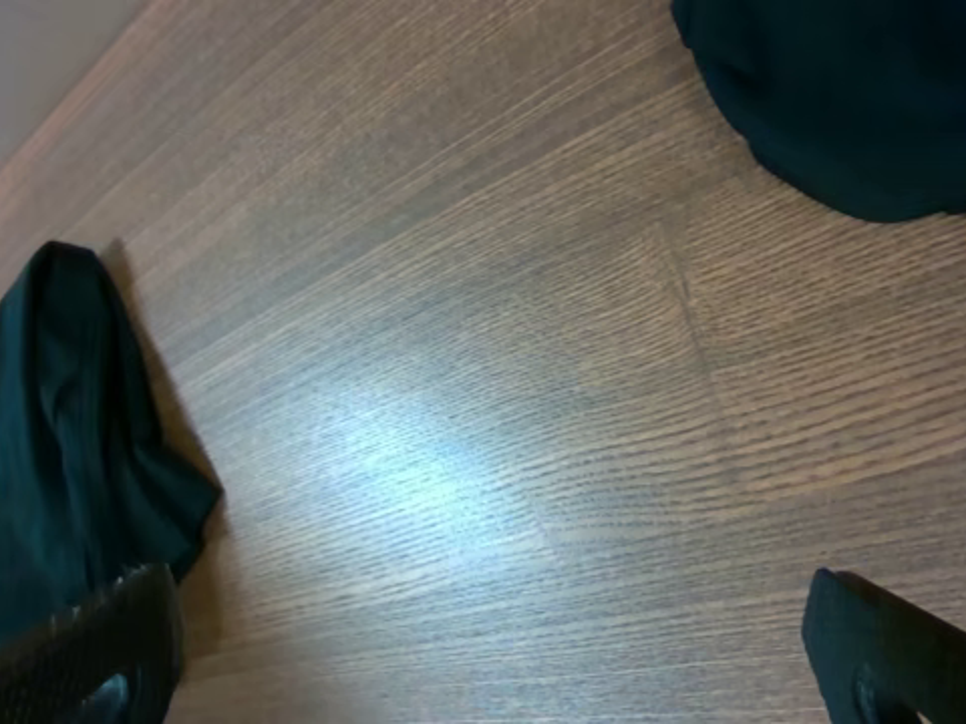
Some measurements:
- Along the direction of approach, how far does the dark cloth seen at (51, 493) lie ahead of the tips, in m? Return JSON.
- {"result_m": 0.219}
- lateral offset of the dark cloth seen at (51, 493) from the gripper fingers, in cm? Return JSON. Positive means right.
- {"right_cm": -25.2}
